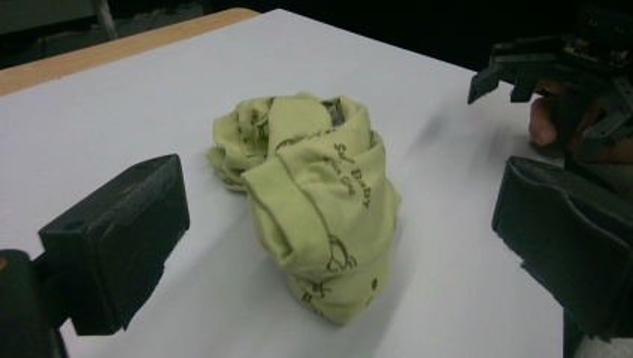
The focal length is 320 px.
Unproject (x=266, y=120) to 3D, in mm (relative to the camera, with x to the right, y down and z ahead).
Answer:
(-37, -45, 248)

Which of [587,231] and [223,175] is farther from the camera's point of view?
[223,175]

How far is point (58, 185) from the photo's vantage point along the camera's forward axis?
0.842 ft

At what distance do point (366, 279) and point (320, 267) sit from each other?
40mm

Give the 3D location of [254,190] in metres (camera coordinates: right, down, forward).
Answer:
(-0.030, 0.006, 0.160)

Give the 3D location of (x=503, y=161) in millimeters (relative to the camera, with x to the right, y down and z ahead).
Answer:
(204, -18, 347)

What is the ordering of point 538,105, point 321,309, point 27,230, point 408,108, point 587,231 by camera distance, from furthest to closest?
1. point 408,108
2. point 538,105
3. point 27,230
4. point 321,309
5. point 587,231

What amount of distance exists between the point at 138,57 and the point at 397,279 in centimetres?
44.1

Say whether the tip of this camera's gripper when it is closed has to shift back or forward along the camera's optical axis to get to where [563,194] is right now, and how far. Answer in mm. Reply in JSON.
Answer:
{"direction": "back", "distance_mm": 48}

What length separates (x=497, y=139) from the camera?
14.92 inches

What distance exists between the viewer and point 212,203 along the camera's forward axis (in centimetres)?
26.0

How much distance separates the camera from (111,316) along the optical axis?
62mm

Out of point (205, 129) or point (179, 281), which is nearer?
point (179, 281)

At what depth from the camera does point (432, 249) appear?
248mm

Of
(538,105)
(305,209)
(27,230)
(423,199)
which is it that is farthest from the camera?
(538,105)

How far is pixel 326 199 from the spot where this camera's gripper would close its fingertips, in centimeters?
4.9

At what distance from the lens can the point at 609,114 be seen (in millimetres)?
247

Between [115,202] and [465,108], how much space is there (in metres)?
0.439

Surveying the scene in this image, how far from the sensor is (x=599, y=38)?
0.267 m

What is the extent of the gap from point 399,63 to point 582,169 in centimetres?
27.2

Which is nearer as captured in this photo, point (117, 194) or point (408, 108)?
point (117, 194)

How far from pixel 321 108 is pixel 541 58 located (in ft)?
0.708

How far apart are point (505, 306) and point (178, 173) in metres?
0.229

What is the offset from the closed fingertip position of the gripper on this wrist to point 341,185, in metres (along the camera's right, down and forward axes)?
(0.003, -0.003, 0.052)

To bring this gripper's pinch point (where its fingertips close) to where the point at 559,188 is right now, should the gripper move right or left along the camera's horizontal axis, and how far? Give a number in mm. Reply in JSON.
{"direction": "right", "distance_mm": 39}

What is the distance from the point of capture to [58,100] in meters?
0.351

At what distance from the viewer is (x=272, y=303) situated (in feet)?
0.657
